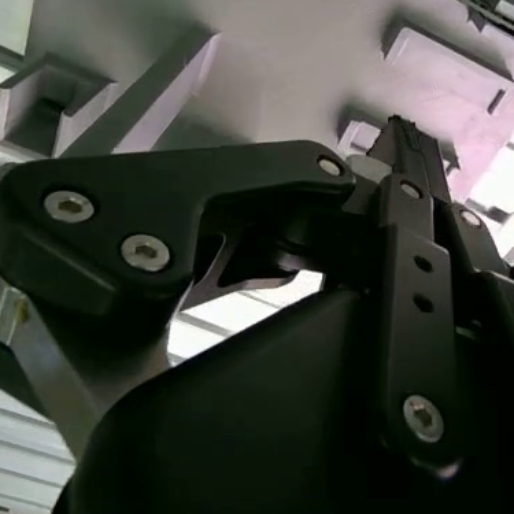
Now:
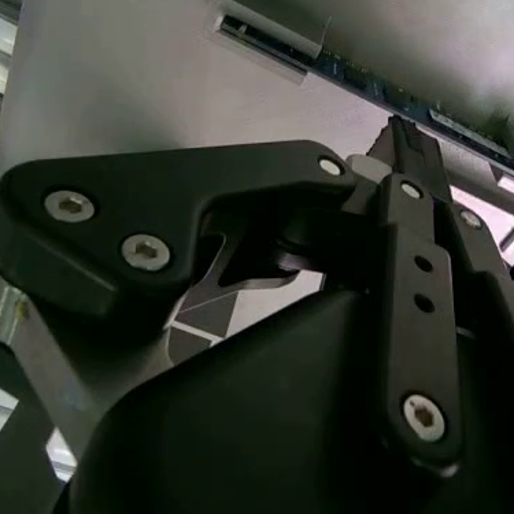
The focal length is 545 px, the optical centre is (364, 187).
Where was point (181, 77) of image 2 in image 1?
out of view
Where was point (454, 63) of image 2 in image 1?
out of view
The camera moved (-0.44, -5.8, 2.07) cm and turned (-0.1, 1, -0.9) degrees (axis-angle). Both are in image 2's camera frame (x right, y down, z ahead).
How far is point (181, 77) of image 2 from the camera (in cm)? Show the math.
In image 1: out of view, so can't triangulate
Depth: about 19.5 cm
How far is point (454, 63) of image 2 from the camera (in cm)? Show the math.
In image 1: out of view, so can't triangulate
Depth: about 19.2 cm
